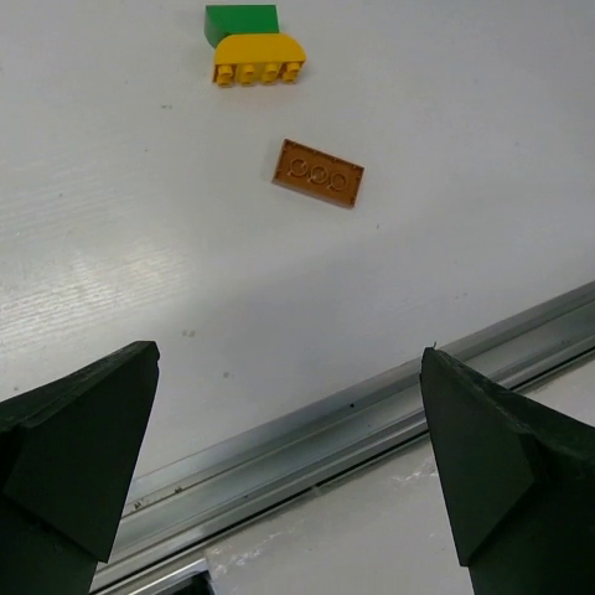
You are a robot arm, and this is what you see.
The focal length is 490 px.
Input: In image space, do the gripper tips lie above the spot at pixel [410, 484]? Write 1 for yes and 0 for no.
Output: 1
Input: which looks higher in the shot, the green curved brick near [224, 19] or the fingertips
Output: The green curved brick near [224, 19]
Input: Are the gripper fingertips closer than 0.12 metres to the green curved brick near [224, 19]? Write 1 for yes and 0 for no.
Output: 0
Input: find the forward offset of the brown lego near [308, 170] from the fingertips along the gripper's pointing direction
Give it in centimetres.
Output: About 22.2 centimetres
